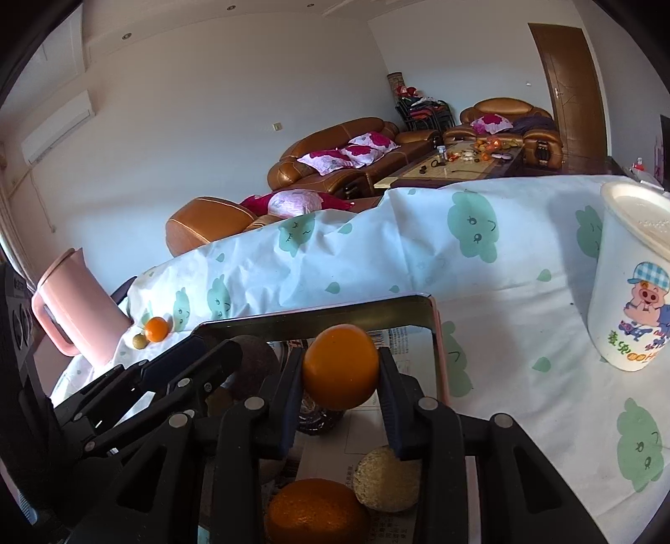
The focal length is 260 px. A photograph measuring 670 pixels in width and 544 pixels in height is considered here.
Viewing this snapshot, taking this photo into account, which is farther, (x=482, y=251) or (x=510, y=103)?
(x=510, y=103)

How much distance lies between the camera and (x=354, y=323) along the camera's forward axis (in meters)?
0.18

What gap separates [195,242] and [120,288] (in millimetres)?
1129

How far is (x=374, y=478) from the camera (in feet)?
0.29

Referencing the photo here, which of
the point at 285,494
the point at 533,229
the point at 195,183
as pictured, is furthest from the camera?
the point at 195,183

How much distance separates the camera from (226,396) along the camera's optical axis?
0.459 feet

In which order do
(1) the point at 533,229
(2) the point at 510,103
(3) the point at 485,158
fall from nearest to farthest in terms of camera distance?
(1) the point at 533,229 → (3) the point at 485,158 → (2) the point at 510,103

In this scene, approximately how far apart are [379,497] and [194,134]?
2.74 metres

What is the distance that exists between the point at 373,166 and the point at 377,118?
4.974 feet

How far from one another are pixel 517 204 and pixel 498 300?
86 millimetres

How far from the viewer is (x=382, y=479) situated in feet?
0.28

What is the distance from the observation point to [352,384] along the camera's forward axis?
9.7cm

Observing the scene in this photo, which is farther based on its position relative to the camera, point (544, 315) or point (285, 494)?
point (544, 315)

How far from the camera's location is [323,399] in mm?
98

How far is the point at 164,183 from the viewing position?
180.7cm

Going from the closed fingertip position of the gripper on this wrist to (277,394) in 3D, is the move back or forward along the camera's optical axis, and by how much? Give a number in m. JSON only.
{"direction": "back", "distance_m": 0.049}

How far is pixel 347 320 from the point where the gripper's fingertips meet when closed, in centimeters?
4.9

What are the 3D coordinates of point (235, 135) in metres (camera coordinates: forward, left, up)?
(2.129, 1.048, 1.555)

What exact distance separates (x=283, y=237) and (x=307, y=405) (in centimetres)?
17.7

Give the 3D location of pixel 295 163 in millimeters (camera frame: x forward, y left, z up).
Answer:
(2300, 416, 1229)

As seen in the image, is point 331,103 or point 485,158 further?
point 331,103

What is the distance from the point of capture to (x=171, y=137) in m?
1.70

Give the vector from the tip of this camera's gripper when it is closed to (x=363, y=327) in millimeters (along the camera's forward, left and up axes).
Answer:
(50, -17, 9)

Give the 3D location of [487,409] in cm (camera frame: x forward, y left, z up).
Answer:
(11.8, -8.6, -6.9)

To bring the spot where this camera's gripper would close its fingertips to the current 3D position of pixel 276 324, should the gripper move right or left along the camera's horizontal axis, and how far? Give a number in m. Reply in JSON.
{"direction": "left", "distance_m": 0.048}

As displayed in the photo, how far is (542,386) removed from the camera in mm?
109

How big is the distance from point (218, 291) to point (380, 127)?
3.54 m
